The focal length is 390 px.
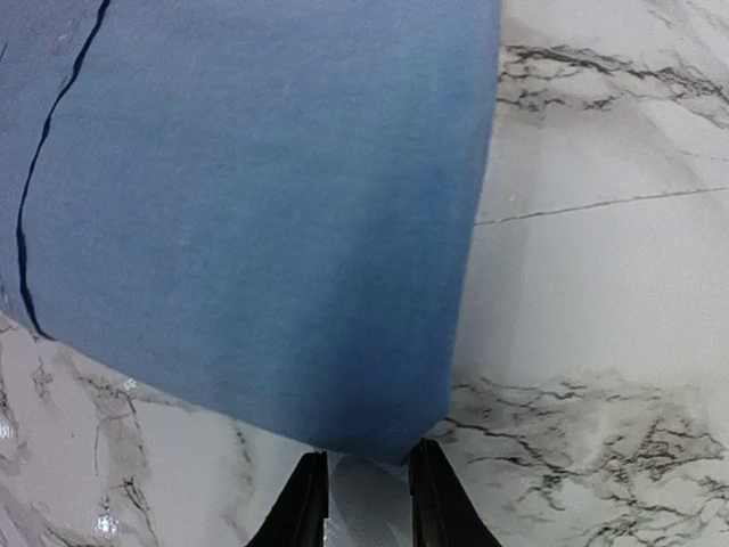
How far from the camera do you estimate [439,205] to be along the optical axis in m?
0.097

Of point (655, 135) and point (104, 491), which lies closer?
point (655, 135)

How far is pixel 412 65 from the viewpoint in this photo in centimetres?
9.9

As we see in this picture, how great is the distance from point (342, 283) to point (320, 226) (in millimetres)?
16

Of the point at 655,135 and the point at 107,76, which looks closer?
the point at 655,135

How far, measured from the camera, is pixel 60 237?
11.7cm

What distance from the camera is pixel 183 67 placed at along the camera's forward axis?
0.112 m

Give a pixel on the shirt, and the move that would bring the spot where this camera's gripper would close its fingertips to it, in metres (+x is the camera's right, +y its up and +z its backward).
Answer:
[252, 228], offset (-0.029, 0.063, -0.011)

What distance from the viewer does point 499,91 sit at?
0.098 meters

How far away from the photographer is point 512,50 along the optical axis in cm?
9.8

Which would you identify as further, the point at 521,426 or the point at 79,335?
the point at 79,335

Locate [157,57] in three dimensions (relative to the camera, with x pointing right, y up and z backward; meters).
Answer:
(-0.071, 0.077, -0.115)

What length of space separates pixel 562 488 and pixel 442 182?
0.300 feet

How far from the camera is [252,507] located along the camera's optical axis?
0.336 feet

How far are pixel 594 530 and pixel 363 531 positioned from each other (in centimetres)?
7.1

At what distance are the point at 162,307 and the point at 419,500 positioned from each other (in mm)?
90

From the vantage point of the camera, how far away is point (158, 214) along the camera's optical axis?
0.361ft

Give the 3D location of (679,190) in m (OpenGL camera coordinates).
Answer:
(0.097, 0.024, -0.088)
